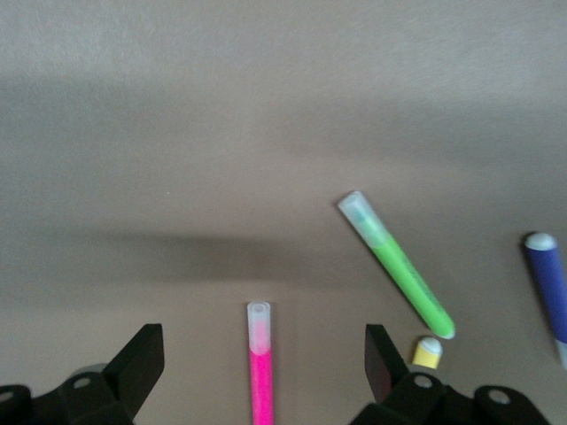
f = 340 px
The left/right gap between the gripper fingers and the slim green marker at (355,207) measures 53 mm right.
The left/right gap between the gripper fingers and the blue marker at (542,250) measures 178 mm right.
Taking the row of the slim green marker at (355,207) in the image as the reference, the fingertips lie below it.
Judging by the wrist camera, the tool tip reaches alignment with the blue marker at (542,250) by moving up.
